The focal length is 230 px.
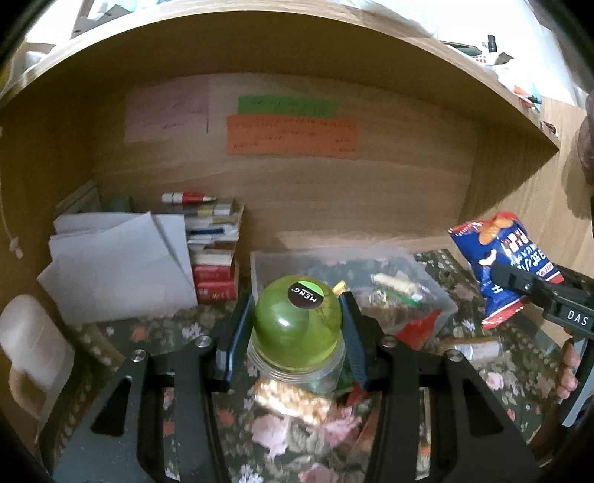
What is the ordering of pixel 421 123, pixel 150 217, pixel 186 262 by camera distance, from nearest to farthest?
pixel 150 217
pixel 186 262
pixel 421 123

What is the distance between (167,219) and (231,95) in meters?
0.195

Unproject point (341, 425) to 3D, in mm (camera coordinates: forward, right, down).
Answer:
(175, 46, 191)

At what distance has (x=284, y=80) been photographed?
27.0 cm

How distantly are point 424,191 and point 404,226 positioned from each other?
0.085 metres

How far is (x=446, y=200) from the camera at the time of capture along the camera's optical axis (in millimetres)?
425

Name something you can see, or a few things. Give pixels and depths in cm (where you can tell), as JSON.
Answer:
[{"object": "floral tablecloth", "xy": [123, 334], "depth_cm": 19.5}, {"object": "green-lidded clear jar", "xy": [297, 320]}, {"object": "clear plastic bin", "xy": [442, 297]}]

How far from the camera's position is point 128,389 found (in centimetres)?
4.6

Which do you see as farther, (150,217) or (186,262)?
(186,262)

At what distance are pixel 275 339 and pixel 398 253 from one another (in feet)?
1.061

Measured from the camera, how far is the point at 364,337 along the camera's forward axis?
7.7 centimetres

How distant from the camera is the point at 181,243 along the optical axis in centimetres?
24.6

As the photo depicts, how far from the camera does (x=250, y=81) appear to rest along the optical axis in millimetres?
263

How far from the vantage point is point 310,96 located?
0.289m

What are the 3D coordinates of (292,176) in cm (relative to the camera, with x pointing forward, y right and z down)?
(35.2, -0.7, -10.2)

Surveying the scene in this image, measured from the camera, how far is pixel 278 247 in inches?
16.32

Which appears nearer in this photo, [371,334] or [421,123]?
[371,334]

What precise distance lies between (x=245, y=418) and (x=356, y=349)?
0.189 m
